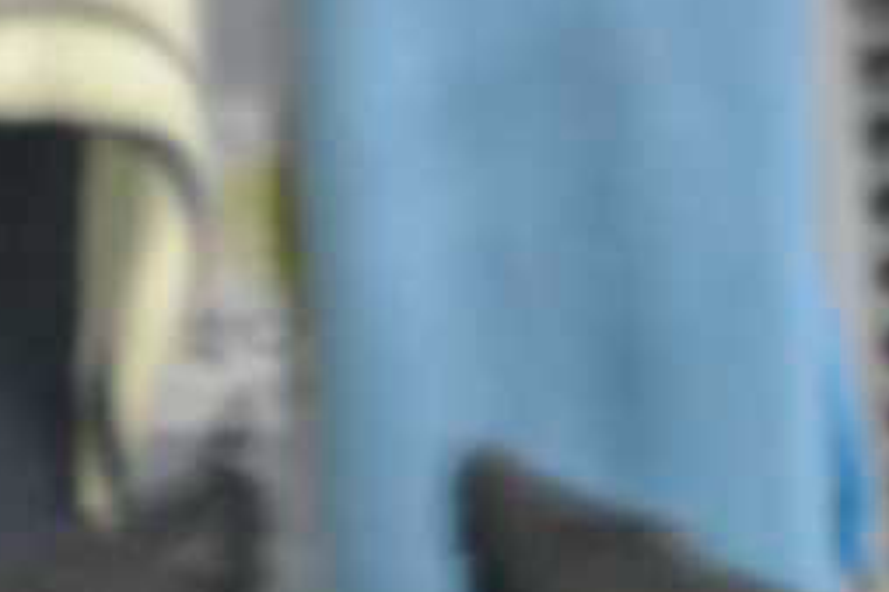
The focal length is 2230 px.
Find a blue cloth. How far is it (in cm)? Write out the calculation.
Location: (561, 166)
Opposite edges: (307, 231), (819, 180)
Span in the image = √((819 − 307)² + (231 − 180)²) = 515 px
Real span ≈ 7.5 cm
Distance from the camera = focal length × real span / span in the image = 2230 × 7.5 / 515 = 32.5 cm
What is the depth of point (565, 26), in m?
0.32
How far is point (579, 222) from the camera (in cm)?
31.7
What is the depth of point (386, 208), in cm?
32.6
